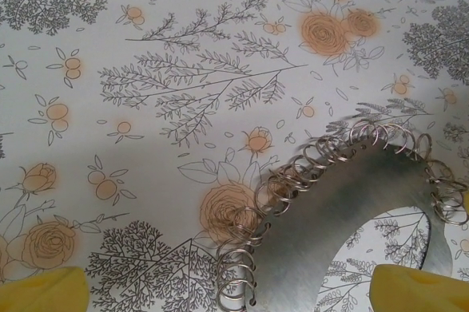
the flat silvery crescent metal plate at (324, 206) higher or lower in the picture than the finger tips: Higher.
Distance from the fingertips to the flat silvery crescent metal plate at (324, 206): 136 millimeters.
